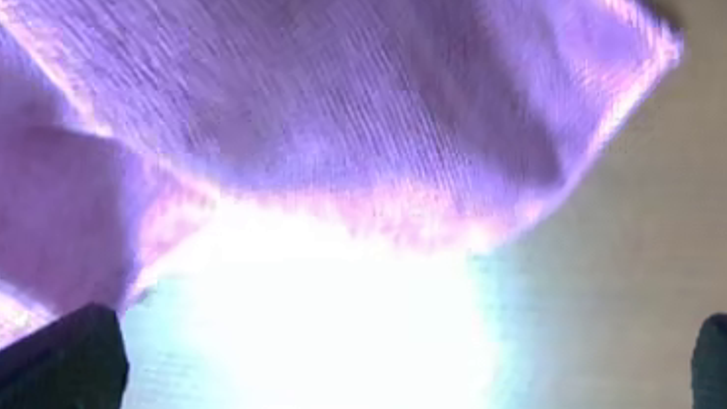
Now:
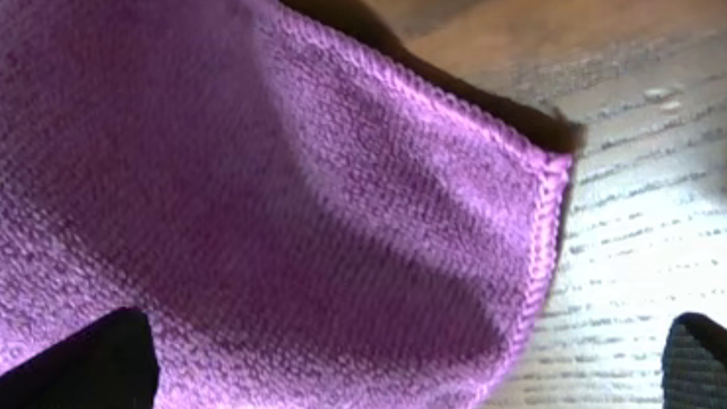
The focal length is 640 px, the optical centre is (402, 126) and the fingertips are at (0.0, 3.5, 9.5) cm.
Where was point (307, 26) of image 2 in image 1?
out of view
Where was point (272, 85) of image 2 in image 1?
out of view
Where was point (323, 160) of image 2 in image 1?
out of view
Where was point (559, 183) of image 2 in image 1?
[662, 69]
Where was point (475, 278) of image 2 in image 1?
[557, 123]
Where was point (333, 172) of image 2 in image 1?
out of view
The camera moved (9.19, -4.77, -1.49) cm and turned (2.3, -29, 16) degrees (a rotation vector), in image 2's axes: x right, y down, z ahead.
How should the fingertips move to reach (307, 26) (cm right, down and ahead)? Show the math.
Match in image 1: out of view, so can't triangulate
Depth ≈ 13.3 cm
Right of the camera = (x - centre x) * depth / focal length = (307 - 402) * 13.3 / 640 = -2.0 cm
Down from the camera = (y - centre y) * depth / focal length = (26 - 126) * 13.3 / 640 = -2.1 cm
From the fingertips = (right, down, depth) - fingertips = (-2.0, -2.1, 13.3) - (0.0, 3.5, 9.5) = (-2.0, -5.6, 3.8) cm
Between the fingers? no
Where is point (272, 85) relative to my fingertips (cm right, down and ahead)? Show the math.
Match in image 1: out of view, so can't triangulate
Depth ≈ 13.6 cm
Right of the camera = (x - centre x) * depth / focal length = (272 - 402) * 13.6 / 640 = -2.8 cm
Down from the camera = (y - centre y) * depth / focal length = (85 - 126) * 13.6 / 640 = -0.9 cm
From the fingertips = (right, down, depth) - fingertips = (-2.8, -0.9, 13.6) - (0.0, 3.5, 9.5) = (-2.8, -4.4, 4.1) cm
Between the fingers? no
